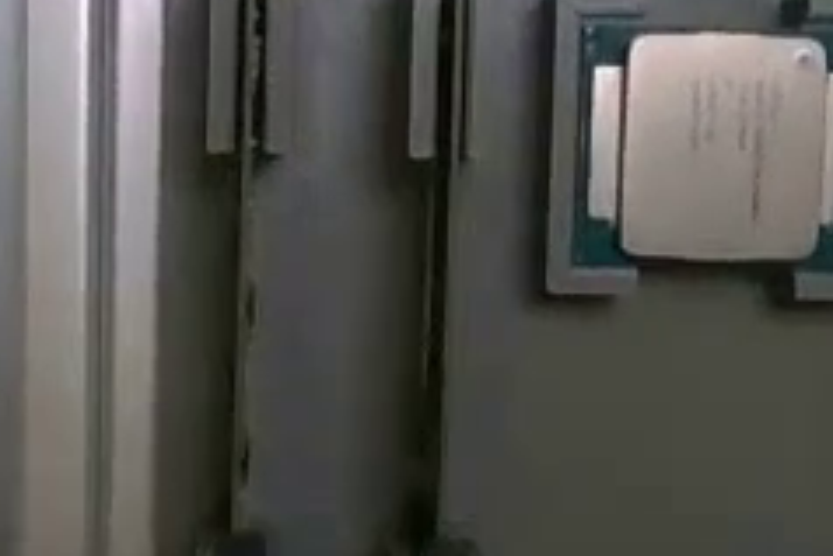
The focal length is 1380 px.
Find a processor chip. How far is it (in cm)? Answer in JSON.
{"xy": [726, 117], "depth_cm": 25.6}
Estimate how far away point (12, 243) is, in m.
0.282
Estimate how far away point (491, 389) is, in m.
0.273
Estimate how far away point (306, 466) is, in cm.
27.5
